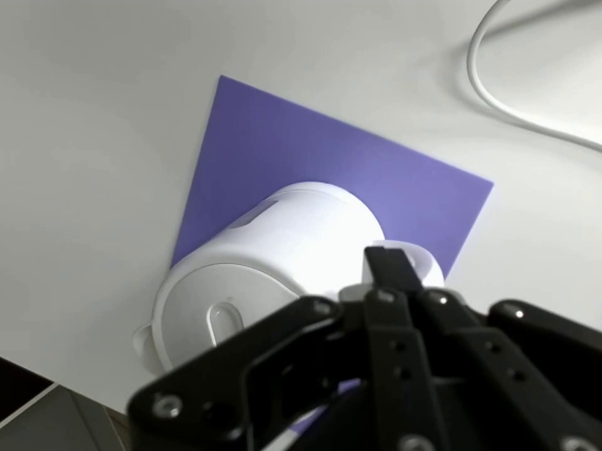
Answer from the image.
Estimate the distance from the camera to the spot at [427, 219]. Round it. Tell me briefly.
Somewhere near 16 inches.
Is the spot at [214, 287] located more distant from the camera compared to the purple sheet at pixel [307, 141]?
No
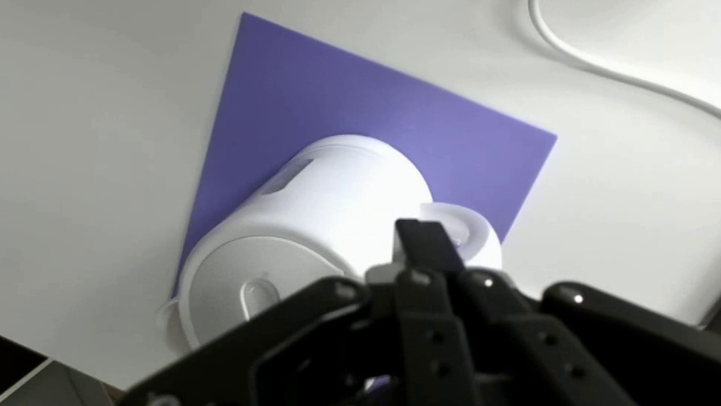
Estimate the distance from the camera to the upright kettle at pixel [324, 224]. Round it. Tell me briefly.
Somewhere near 11 inches.
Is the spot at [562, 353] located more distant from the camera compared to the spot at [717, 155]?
No
